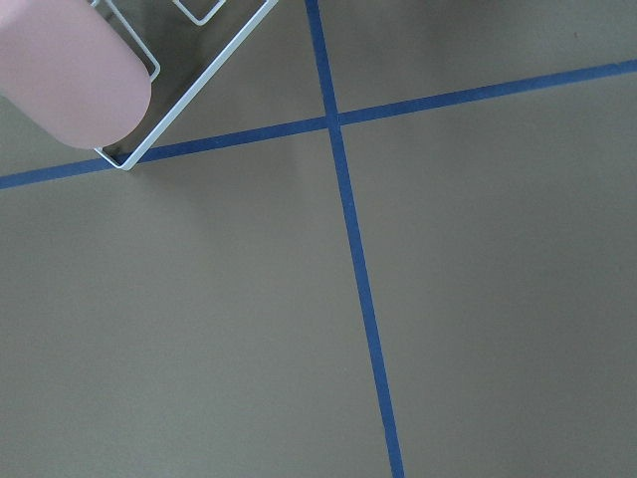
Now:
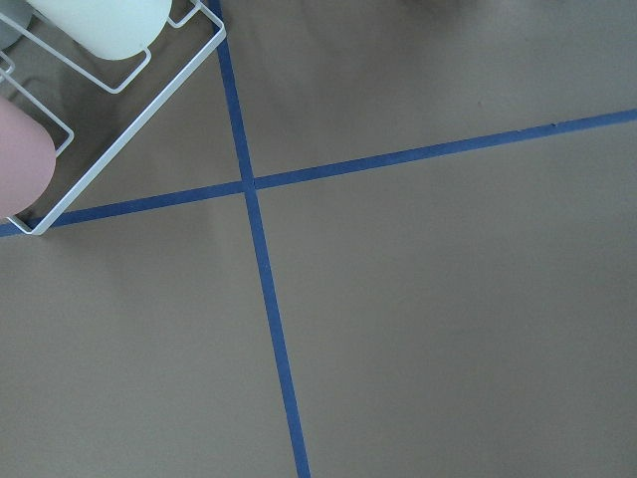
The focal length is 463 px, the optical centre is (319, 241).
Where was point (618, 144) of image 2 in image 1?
out of view
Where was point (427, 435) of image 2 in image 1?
[509, 375]
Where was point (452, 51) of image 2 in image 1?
out of view
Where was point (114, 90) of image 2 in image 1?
[200, 21]
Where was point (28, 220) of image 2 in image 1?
[116, 155]
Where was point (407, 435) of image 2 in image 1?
[489, 374]
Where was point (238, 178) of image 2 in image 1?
[322, 114]
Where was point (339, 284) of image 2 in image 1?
[424, 222]
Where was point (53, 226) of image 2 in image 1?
[140, 162]
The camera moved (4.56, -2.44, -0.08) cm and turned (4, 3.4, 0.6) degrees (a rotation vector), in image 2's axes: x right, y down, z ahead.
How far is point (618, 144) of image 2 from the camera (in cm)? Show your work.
Match in image 1: out of view, so can't triangulate
Depth by eye ≈ 39.7 cm
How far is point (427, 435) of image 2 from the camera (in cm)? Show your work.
Match in image 1: (509, 375)
Lens distortion: small
With the camera's turn undone = (509, 375) rotated by (-4, -3.4, -0.6) degrees = (483, 405)
Disparity in x = 483 − 427 = 56 px
Pixels from centre = 483 − 319 = 164 px
Depth = (focal length × move right − pixels from centre × move ahead) ÷ disparity = (463 × 4.56 − 164 × (-0.08)) ÷ 56 = (2111.28 − (-13.12)) ÷ 56 = 2124.4 ÷ 56 = 37.9 cm
